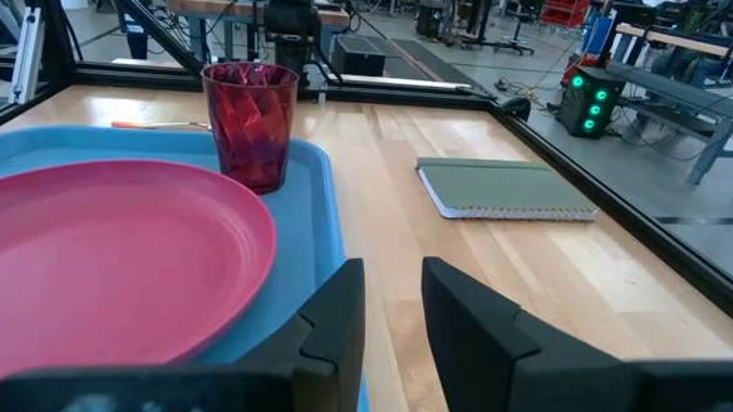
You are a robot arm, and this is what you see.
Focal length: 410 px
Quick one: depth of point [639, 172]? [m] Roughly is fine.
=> 2.87 metres
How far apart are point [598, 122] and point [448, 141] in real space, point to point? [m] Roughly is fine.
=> 3.27 metres
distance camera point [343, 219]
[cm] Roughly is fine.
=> 40 centimetres
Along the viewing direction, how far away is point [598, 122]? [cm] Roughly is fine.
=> 332 centimetres
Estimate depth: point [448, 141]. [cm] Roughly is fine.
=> 61 centimetres
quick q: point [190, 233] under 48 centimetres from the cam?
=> Yep
